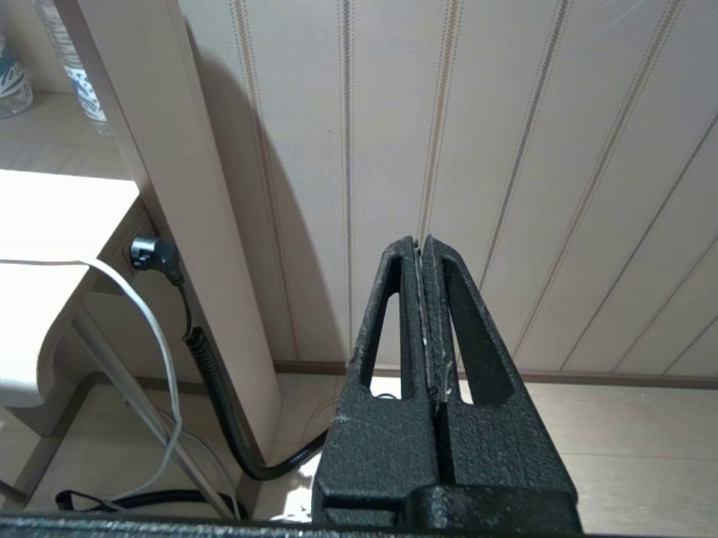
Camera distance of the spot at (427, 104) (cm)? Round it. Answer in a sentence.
Seen from the camera, the spot at (427, 104) lies at a depth of 61 cm.
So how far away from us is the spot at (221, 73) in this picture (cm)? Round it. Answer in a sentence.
From the lens, the spot at (221, 73) is about 61 cm away.
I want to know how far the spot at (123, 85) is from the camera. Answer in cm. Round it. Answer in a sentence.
The spot at (123, 85) appears at a camera distance of 40 cm.
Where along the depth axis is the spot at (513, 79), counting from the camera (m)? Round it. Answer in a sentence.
The spot at (513, 79) is at a depth of 0.57 m.
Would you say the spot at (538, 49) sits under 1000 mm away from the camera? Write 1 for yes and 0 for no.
1
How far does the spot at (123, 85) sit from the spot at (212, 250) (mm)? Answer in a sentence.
From the spot at (212, 250) to the spot at (123, 85) it is 257 mm.
